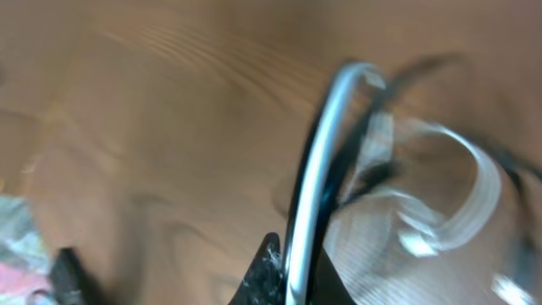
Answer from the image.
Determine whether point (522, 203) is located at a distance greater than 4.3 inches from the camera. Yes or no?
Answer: yes
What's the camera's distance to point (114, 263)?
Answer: 0.544 meters
